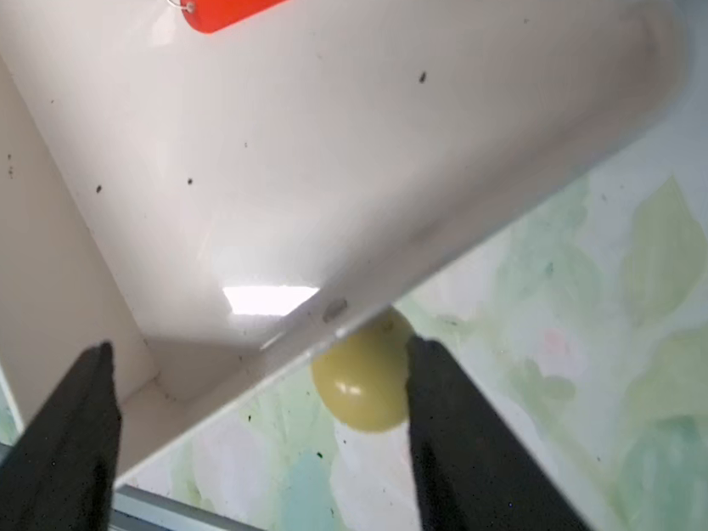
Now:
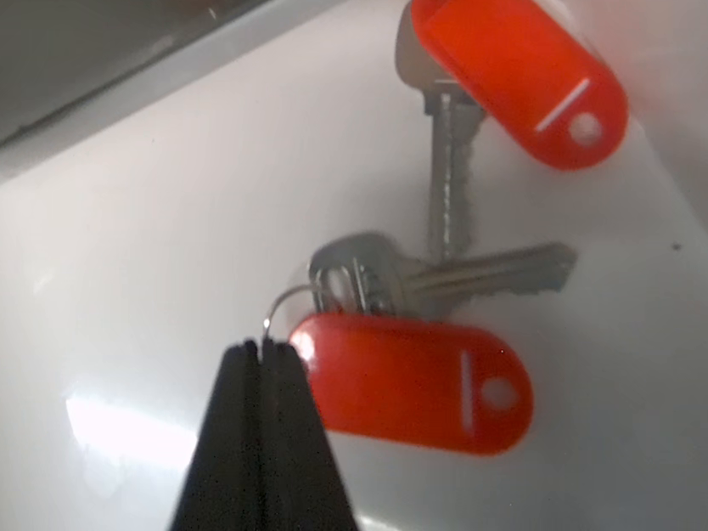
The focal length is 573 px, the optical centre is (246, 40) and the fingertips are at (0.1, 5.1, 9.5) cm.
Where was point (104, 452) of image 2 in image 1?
[116, 80]
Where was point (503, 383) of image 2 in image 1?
out of view
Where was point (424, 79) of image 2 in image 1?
out of view
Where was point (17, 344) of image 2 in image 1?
[70, 49]
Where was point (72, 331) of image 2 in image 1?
[85, 29]
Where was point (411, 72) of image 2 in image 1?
out of view
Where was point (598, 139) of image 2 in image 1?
out of view
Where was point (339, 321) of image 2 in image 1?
out of view
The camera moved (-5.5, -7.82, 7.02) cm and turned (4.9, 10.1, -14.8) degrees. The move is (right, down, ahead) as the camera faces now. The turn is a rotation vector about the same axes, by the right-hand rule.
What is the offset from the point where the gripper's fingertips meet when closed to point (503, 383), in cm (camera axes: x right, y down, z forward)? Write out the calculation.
In image 1: out of view, so can't triangulate
Estimated depth ≈ 11.8 cm
Right of the camera ≈ 5.3 cm
Down from the camera ≈ 6.6 cm
From the fingertips = (right, down, depth) - fingertips = (5.3, 6.6, 11.8) - (0.1, 5.1, 9.5) = (5.2, 1.5, 2.3) cm
Between the fingers? no
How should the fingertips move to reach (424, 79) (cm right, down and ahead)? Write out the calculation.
In image 1: out of view, so can't triangulate
Estimated depth ≈ 14.0 cm
Right of the camera = (x - centre x) · depth / focal length = (424 - 246) · 14.0 / 573 = 4.3 cm
Down from the camera = (y - centre y) · depth / focal length = (79 - 40) · 14.0 / 573 = 1.0 cm
From the fingertips = (right, down, depth) - fingertips = (4.3, 1.0, 14.0) - (0.1, 5.1, 9.5) = (4.2, -4.1, 4.5) cm
Between the fingers? no
